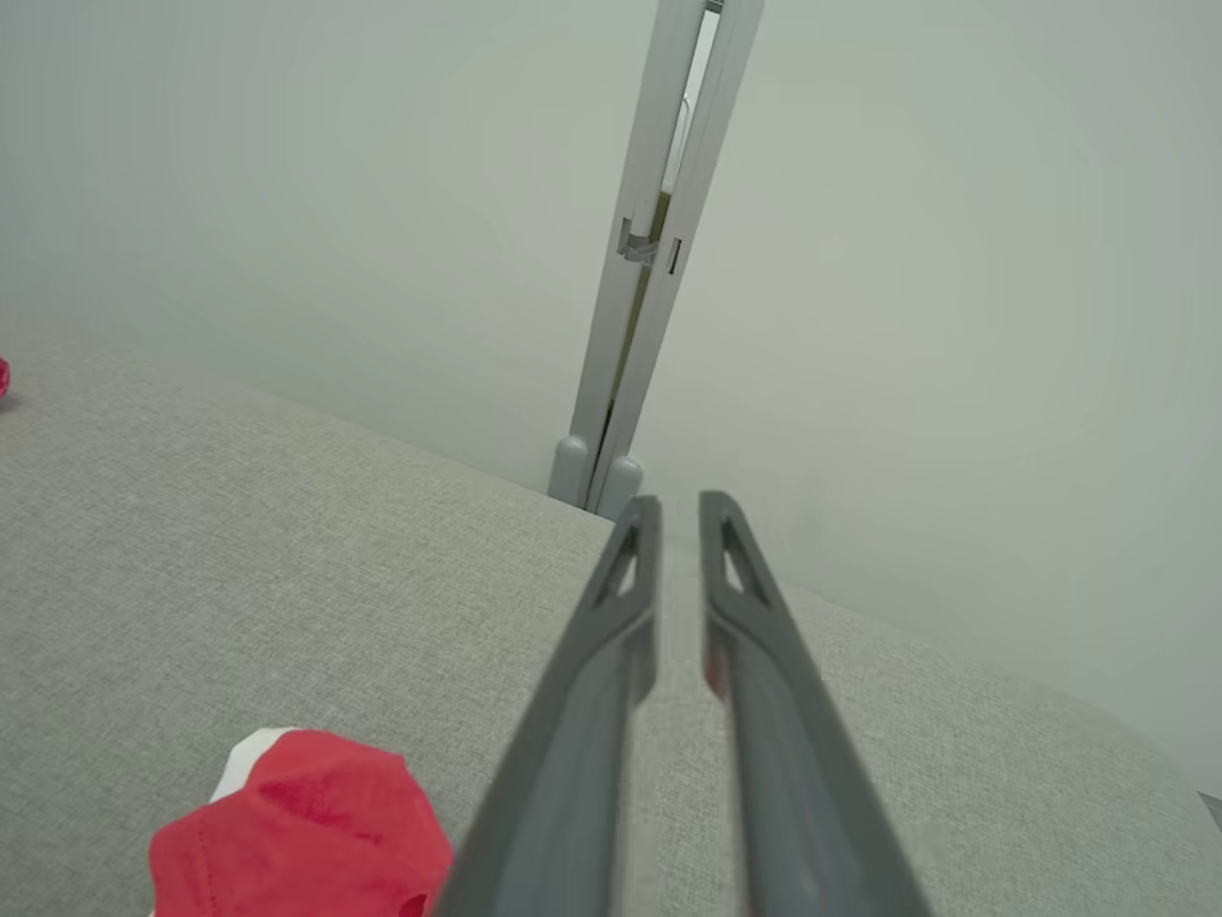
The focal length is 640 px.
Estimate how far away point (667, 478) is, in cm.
76.5
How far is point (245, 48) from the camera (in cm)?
62.7
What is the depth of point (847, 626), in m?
0.460
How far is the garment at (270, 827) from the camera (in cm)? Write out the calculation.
True span ≈ 8.9 cm
Endpoints: (164, 827), (442, 827)
Span in pixels = 442 - 164 = 278 px
Distance = focal length * true span / span in pixels = 640 * 8.9 / 278 = 20.5 cm
